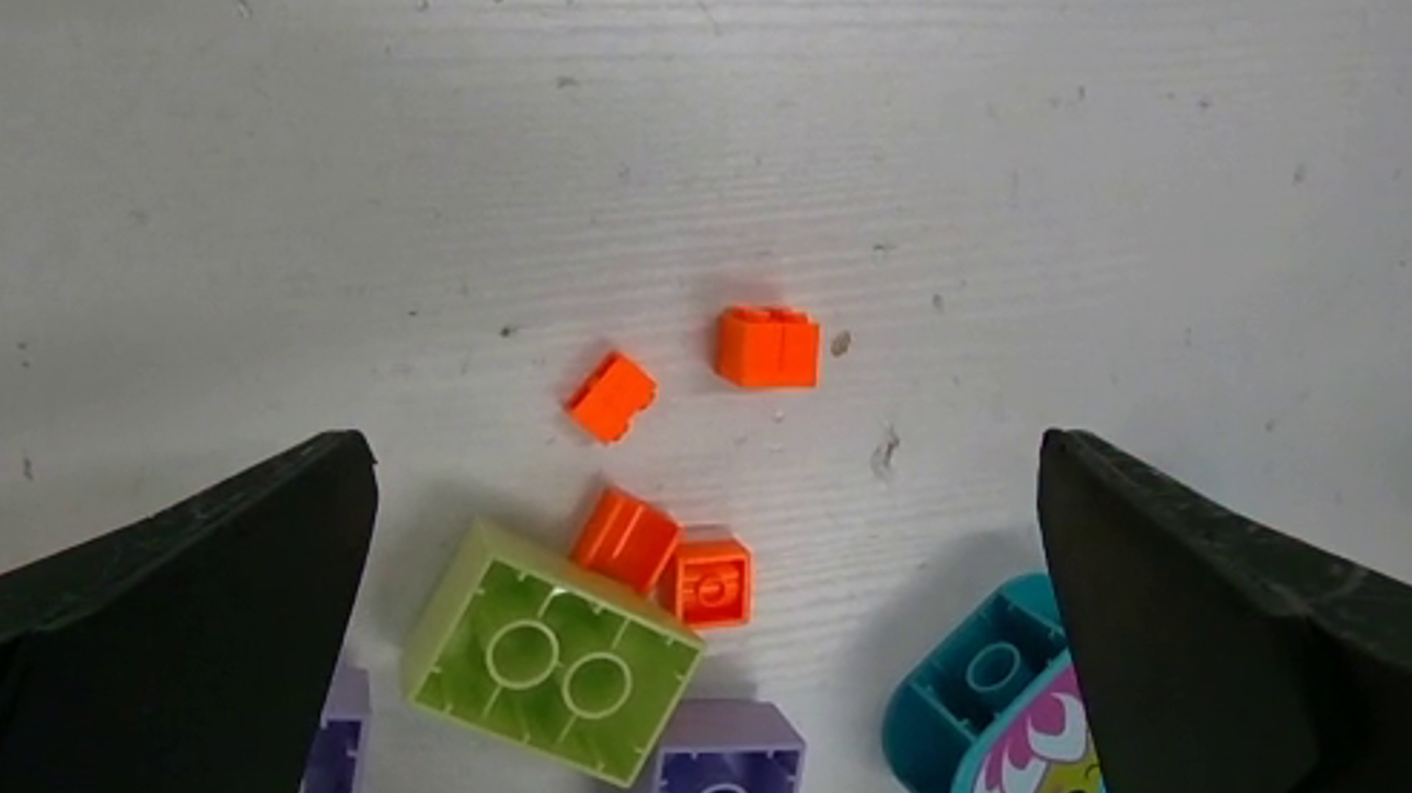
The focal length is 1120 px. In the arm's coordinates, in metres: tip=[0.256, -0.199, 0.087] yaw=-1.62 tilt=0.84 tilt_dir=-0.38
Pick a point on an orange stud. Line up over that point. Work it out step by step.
Orange stud: at (614, 390)
Going straight down, the gripper lands at: (585, 382)
Offset right in the image ≈ 0.006 m
Offset up in the image ≈ -0.002 m
Image right, in the arm's axes = (cos(yaw), sin(yaw)) = (cos(-1.62), sin(-1.62)) = (-0.049, -0.999)
Image up, in the arm's axes = (-sin(yaw), cos(yaw)) = (0.999, -0.049)
Move = offset right · image right + offset up · image up = 0.006 · (-0.049, -0.999) + (-0.002) · (0.999, -0.049) = (-0.002, -0.006) m
Goal = tip + move = (0.256, -0.199) + (-0.002, -0.006) = (0.254, -0.205) m
Distance to move = √((-0.002)² + (-0.006)²) = 0.006 m
Lined up to begin with (within 0.02 m)? 0.006 < 0.02, so yes
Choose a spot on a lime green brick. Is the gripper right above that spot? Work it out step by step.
Lime green brick: at (534, 648)
Going straight down, the gripper lands at: (585, 382)
Offset right in the image ≈ -0.013 m
Offset up in the image ≈ -0.048 m
Image right, in the arm's axes = (cos(yaw), sin(yaw)) = (cos(-1.62), sin(-1.62)) = (-0.049, -0.999)
Image up, in the arm's axes = (-sin(yaw), cos(yaw)) = (0.999, -0.049)
Move = offset right · image right + offset up · image up = -0.013 · (-0.049, -0.999) + (-0.048) · (0.999, -0.049) = (-0.047, 0.015) m
Goal = tip + move = (0.256, -0.199) + (-0.047, 0.015) = (0.209, -0.184) m
Distance to move = √((-0.047)² + 0.015²) = 0.049 m
Lined up (within 0.02 m)? 0.049 ≥ 0.02, so no
